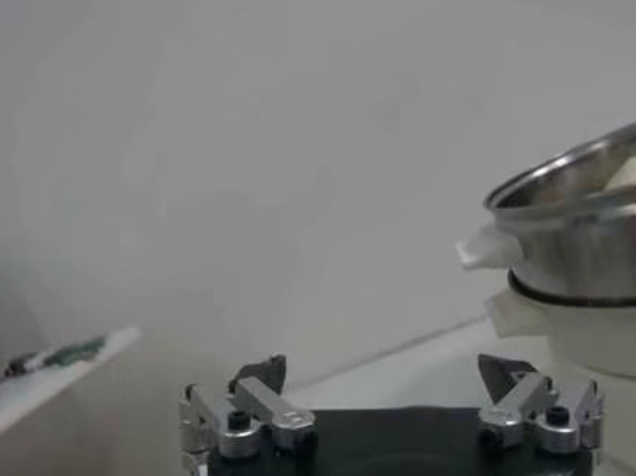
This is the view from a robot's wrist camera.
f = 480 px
Input: At what distance from the camera does pixel x=275, y=140 appear? Give it in millimeters. Tell me briefly.
Output: The camera is 748 millimetres from pixel x=275, y=140.
Input: distance camera pixel x=312, y=116
Give it in millimeters. Tell me briefly.
Output: The camera is 734 millimetres from pixel x=312, y=116.
Input: I'd like to know which is nearer the camera: pixel x=601, y=162 or pixel x=373, y=81. Tell me briefly.
Output: It's pixel x=601, y=162.
